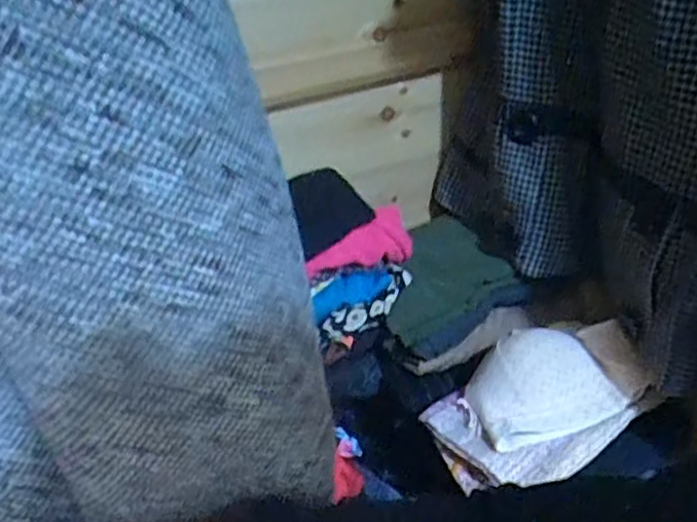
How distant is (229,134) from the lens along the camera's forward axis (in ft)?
0.902

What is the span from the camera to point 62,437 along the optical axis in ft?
0.930

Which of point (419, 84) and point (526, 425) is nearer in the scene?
point (526, 425)

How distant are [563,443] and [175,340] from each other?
0.532 m

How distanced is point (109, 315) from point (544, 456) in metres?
0.545

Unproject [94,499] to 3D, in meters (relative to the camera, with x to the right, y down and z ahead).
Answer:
(-0.119, 0.112, 0.311)

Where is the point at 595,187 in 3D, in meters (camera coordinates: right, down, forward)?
(0.277, -0.082, 0.747)

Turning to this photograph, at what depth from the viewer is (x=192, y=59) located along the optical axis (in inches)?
9.88

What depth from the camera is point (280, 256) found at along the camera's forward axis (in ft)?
1.073

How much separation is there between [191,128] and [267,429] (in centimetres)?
15.4

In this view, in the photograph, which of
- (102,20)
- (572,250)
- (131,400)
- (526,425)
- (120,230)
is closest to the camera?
(102,20)

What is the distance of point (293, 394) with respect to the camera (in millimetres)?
343

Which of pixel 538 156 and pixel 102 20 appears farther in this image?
pixel 538 156

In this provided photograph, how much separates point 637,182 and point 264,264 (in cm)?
45.5

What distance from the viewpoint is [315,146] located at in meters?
0.847

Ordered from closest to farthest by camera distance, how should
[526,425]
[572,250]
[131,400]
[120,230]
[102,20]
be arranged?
[102,20] → [120,230] → [131,400] → [526,425] → [572,250]

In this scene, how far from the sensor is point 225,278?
0.288m

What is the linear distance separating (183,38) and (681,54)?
1.547 ft

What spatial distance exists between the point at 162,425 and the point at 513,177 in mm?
588

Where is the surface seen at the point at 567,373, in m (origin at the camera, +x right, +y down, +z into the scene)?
(0.235, 0.121, 0.713)

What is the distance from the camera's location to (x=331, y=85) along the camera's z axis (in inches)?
34.46

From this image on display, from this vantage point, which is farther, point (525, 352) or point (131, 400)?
point (525, 352)

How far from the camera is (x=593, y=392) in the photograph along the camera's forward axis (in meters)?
0.709
